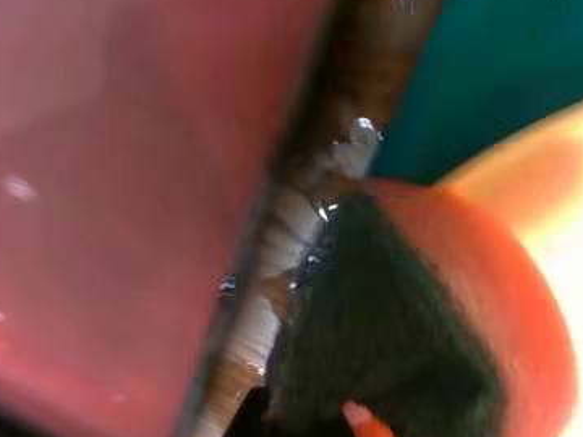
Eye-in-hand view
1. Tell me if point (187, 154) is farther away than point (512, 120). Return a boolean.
True
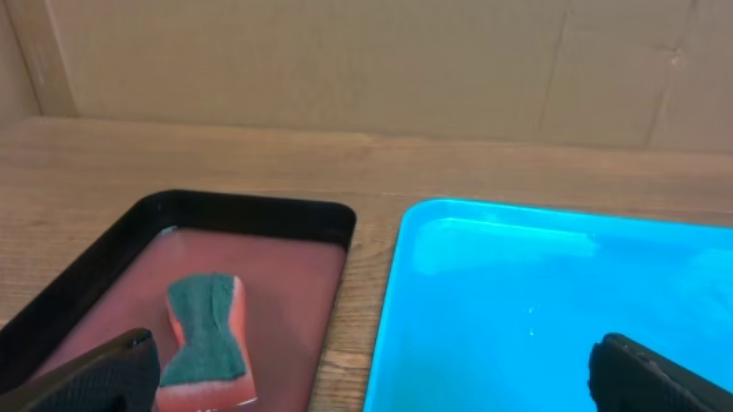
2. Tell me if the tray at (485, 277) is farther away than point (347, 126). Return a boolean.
False
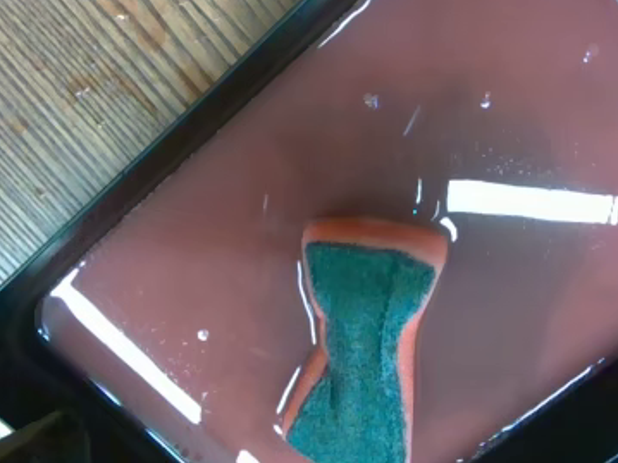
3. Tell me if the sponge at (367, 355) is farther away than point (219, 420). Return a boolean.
False
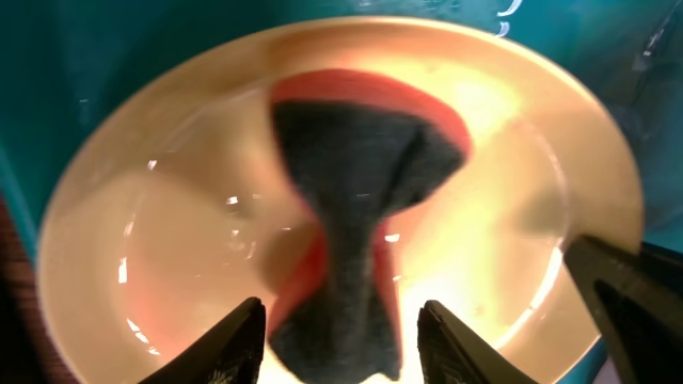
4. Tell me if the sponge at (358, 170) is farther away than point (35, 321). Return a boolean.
False
